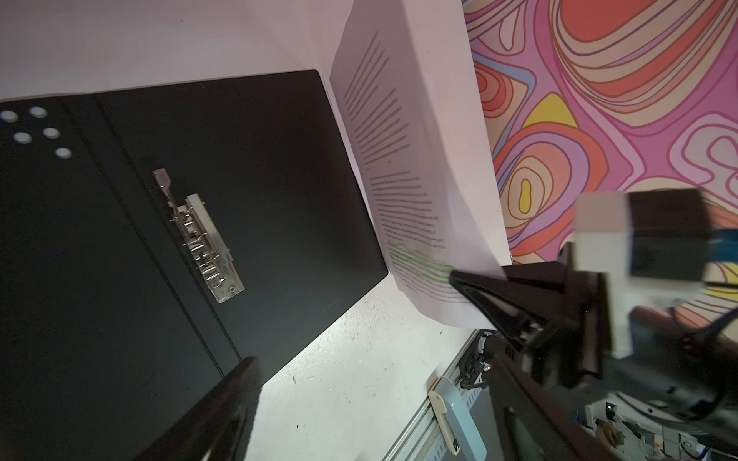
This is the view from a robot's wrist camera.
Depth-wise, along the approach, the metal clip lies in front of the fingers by 16.8 centimetres.
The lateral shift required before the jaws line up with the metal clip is 16.7 centimetres to the left.
